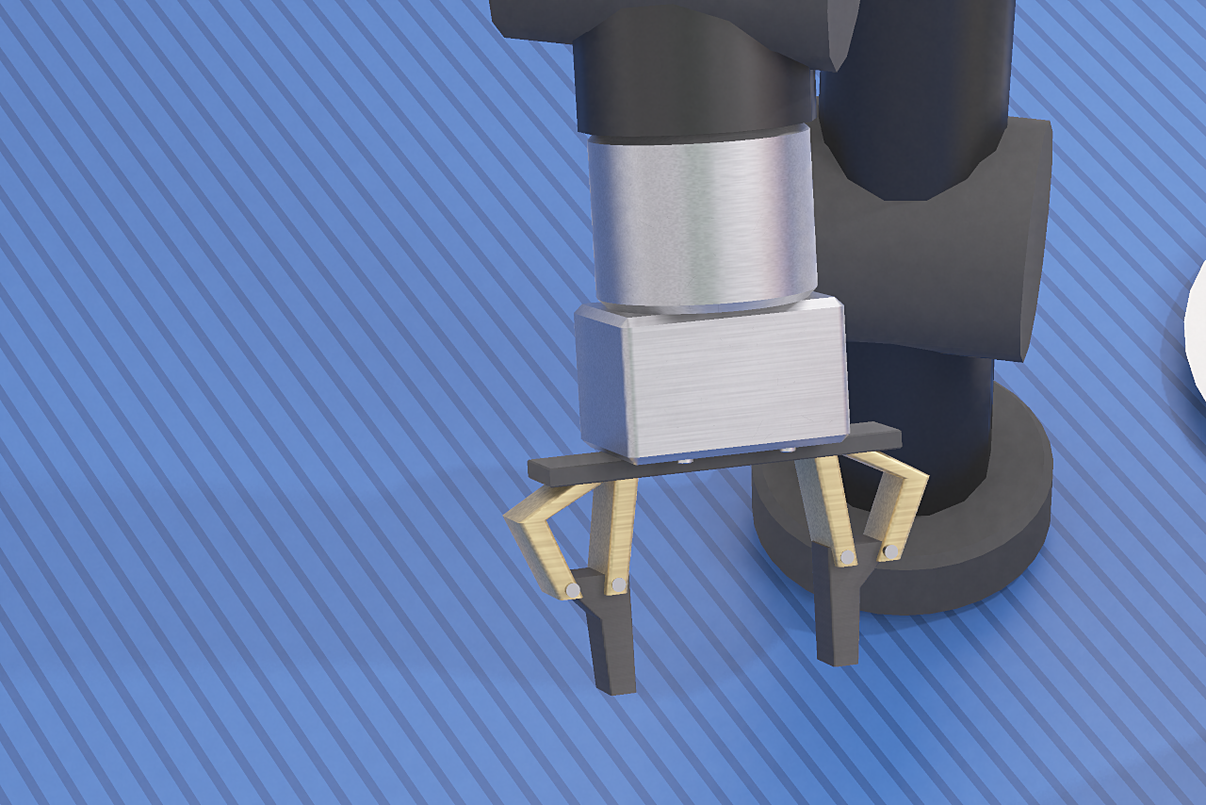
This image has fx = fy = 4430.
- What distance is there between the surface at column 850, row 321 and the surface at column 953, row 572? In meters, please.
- 0.13 m.
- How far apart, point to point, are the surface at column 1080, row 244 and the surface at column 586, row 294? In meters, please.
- 0.22 m.
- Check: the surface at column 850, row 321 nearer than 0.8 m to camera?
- No.
